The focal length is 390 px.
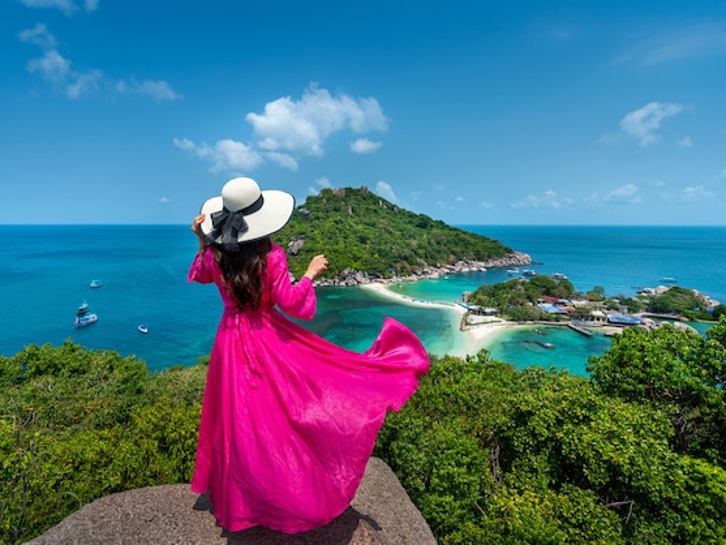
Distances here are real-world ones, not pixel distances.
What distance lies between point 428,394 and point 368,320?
3762 centimetres

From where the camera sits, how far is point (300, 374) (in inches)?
126

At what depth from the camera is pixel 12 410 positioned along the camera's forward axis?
11.5 m

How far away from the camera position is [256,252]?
291 centimetres

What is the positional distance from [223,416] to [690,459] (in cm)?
821

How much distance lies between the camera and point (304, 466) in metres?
2.99

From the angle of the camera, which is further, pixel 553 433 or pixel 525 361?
pixel 525 361

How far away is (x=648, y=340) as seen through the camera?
9457 mm

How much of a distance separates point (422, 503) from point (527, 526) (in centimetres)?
159

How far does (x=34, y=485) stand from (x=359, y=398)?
18.6 ft

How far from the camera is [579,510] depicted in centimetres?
651

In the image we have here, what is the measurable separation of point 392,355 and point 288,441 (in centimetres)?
130

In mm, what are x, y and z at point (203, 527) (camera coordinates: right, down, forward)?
(-1579, 2530, 3860)

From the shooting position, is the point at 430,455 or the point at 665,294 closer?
the point at 430,455

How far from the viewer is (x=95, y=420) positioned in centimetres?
1166

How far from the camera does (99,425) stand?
11.6m

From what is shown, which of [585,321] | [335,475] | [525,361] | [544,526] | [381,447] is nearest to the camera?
[335,475]

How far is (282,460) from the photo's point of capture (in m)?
2.97

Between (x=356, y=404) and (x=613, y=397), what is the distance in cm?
864

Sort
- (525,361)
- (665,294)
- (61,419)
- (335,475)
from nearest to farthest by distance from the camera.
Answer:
(335,475) → (61,419) → (525,361) → (665,294)

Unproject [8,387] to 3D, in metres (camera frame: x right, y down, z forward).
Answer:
(-14.57, 4.75, 15.90)

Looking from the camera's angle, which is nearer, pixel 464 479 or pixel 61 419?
pixel 464 479

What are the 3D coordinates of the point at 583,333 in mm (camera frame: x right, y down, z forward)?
(24282, 6725, 43480)
